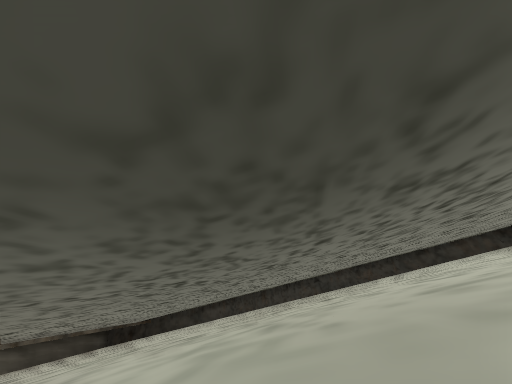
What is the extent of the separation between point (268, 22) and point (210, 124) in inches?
1.94

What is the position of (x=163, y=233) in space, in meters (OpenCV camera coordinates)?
(-0.098, 0.044, 0.198)

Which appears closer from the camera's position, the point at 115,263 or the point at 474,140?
the point at 474,140

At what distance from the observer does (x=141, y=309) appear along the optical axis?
2.386ft

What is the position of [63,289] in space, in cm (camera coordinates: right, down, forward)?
(-29.9, 15.1, 29.0)

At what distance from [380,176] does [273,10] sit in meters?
0.18

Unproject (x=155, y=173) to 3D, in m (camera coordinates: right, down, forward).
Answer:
(-0.065, -0.012, 0.120)

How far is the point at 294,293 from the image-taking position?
3.860 ft

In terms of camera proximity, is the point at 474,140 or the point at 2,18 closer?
the point at 2,18

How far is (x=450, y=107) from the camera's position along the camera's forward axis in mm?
127

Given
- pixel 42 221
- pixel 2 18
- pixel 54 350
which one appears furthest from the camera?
pixel 54 350

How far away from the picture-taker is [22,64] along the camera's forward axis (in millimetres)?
63

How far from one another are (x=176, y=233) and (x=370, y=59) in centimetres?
21.2

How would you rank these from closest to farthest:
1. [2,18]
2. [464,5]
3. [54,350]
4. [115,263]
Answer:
[2,18]
[464,5]
[115,263]
[54,350]

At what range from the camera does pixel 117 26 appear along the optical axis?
0.06m

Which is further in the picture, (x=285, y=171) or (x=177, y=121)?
(x=285, y=171)

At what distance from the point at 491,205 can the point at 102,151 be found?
29.00 inches

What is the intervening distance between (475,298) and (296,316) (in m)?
0.13

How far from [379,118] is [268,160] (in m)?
0.08

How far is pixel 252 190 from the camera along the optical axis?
0.16 metres

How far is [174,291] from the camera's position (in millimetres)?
531

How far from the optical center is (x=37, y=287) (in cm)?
25.7

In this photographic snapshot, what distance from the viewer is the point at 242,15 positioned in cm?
6.5
